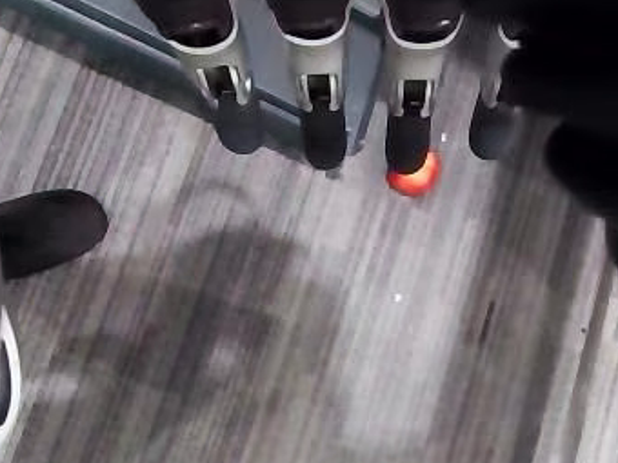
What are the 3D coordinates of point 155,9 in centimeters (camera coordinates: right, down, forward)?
(-2.6, -3.8, 10.7)

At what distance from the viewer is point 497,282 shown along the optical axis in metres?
0.520

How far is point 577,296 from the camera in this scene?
538 millimetres

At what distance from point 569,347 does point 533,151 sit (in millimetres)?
205

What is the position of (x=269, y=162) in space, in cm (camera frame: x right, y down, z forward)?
(-3.2, -5.8, 49.4)

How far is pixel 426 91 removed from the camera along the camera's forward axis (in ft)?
0.504

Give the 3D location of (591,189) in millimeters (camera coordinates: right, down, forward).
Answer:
(37, -6, 69)

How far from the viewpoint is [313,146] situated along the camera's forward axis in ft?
0.565

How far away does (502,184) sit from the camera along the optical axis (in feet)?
1.751

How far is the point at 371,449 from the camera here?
1.579ft

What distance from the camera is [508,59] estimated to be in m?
0.077

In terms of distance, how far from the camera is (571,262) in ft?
1.773

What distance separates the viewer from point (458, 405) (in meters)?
0.499
